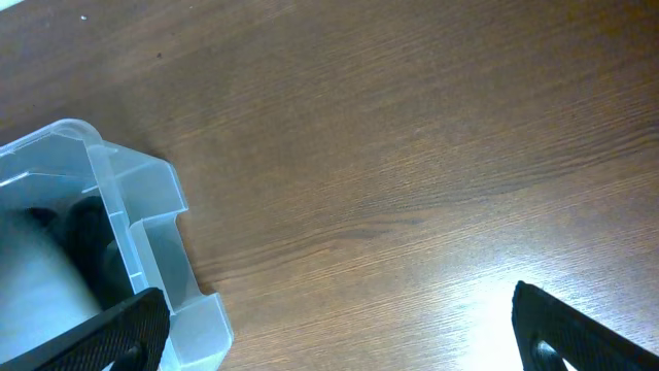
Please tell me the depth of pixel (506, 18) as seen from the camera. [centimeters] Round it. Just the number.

36

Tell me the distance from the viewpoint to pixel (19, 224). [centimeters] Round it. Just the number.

36

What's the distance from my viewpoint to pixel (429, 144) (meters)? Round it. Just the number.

0.36

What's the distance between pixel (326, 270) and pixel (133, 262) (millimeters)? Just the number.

193

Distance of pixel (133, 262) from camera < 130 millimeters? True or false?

False

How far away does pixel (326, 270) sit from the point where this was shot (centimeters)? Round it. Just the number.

37

